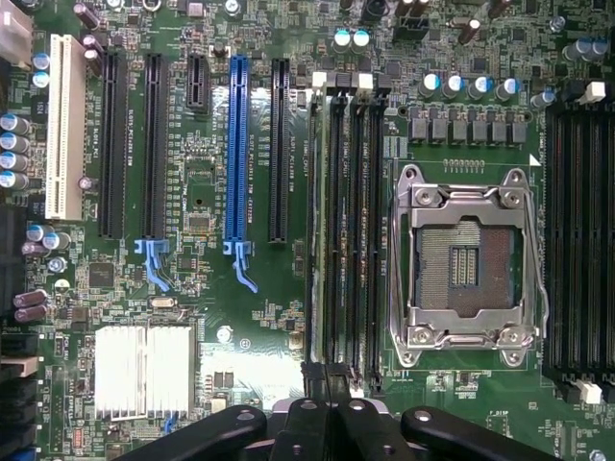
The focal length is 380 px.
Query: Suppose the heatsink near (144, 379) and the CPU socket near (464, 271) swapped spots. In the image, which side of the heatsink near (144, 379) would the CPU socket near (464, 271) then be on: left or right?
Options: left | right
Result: left
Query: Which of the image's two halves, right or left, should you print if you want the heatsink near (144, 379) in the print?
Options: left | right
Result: left
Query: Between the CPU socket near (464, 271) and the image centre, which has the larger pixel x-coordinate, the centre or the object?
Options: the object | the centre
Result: the object
